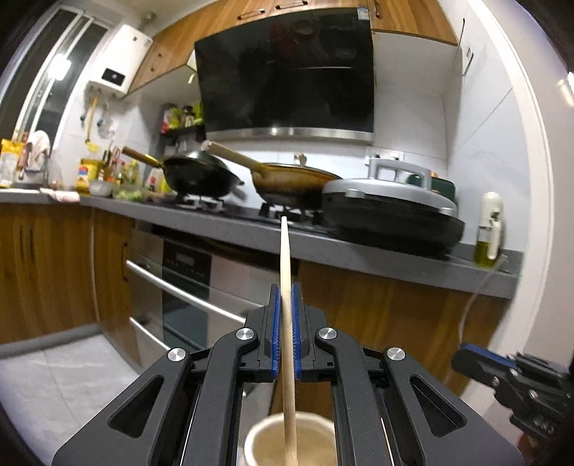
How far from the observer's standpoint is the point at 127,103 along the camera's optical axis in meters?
1.111

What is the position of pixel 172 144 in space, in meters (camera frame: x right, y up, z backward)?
(-0.761, 0.613, -1.237)

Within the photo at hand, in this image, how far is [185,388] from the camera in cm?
5.9

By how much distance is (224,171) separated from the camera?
2.720ft

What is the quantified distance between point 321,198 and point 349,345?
0.590 m

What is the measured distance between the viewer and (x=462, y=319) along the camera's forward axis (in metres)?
0.289

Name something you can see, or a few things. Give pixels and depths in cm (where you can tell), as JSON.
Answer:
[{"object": "pale wooden chopstick", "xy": [286, 286], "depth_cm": 12.8}, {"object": "brown pan", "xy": [294, 182], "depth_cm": 60.2}, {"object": "black wok", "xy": [201, 176], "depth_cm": 81.1}, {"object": "oil bottle", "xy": [488, 233]}, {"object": "steel oven", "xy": [187, 286], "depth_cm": 51.3}, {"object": "grey kitchen counter", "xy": [394, 258], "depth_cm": 31.9}]

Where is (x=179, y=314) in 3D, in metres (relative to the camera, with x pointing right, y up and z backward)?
(-0.297, -0.213, -0.532)

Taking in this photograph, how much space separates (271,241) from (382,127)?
2.662 ft

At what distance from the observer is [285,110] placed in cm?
88.5

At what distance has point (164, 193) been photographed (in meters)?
1.146

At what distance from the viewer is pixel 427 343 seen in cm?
31.5

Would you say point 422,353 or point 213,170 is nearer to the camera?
point 422,353

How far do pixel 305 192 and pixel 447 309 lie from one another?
1.539 feet

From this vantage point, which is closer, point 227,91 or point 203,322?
point 203,322

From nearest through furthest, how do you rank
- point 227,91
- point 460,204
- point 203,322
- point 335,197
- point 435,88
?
point 335,197 → point 203,322 → point 460,204 → point 435,88 → point 227,91

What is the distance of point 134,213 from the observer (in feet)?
1.844

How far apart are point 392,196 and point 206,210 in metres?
0.466
